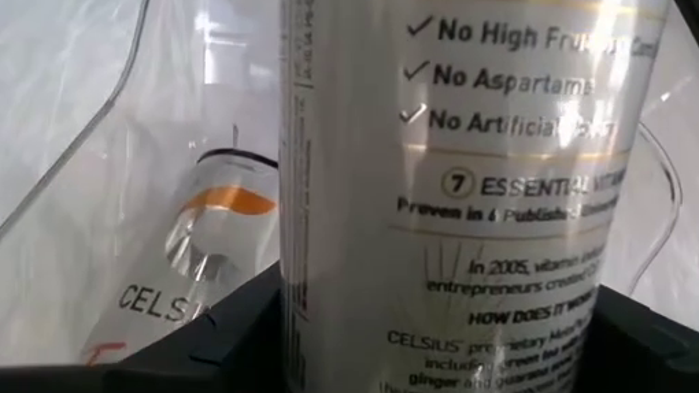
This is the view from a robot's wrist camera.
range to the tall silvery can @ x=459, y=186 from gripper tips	5cm
